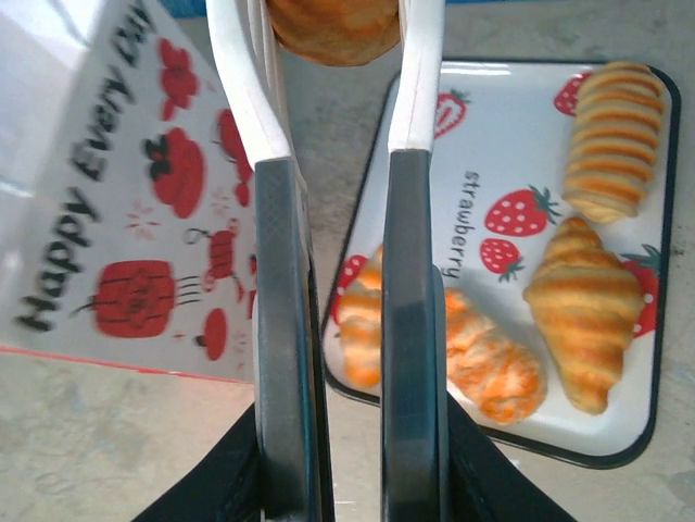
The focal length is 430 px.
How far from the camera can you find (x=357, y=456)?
36.3 cm

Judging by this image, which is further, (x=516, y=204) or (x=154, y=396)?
(x=154, y=396)

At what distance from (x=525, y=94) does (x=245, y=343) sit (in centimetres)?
36.0

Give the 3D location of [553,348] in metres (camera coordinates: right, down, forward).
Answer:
(0.159, 0.070, 0.328)

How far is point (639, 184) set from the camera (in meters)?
0.338

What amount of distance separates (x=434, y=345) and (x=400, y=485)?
0.021 meters

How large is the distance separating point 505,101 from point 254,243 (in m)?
0.287

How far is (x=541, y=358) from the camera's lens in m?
0.345

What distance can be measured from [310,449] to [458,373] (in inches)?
11.04

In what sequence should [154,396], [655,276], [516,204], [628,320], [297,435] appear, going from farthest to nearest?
[154,396], [516,204], [655,276], [628,320], [297,435]

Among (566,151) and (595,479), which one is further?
(566,151)

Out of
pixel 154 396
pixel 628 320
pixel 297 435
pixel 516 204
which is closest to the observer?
pixel 297 435

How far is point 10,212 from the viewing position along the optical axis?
0.586 ft

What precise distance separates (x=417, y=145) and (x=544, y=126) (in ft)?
1.289

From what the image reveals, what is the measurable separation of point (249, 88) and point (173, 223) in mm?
208

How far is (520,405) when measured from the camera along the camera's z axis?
302mm

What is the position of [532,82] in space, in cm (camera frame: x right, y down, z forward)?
(18.7, -17.8, 42.6)

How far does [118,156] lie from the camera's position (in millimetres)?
226

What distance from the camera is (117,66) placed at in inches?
8.94

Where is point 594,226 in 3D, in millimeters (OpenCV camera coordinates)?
(214, -28, 366)

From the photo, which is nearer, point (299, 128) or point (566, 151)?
point (566, 151)

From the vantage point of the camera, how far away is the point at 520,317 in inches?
14.19

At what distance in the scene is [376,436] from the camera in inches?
14.33
